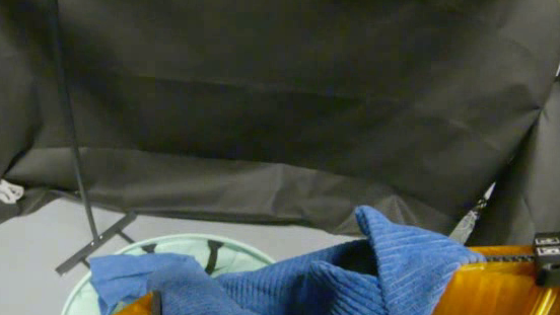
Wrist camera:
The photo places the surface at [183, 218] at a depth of 92.2 centimeters.
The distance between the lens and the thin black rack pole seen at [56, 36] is 41.0 centimeters.
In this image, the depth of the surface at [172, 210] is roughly 88.4 centimeters.
